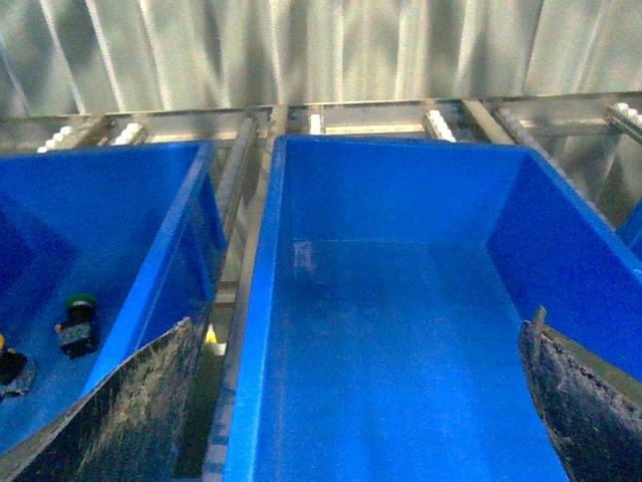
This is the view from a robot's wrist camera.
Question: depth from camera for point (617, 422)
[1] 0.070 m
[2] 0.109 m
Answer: 1

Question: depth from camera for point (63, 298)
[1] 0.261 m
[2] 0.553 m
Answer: 2

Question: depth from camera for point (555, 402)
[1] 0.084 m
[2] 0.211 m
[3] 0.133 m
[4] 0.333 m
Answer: 1

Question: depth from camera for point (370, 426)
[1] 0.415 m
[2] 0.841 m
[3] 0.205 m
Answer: 1

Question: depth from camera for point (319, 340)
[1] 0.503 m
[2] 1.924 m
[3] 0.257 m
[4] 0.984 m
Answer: 1

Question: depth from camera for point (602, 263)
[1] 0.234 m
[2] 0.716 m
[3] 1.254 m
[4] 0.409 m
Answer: 4

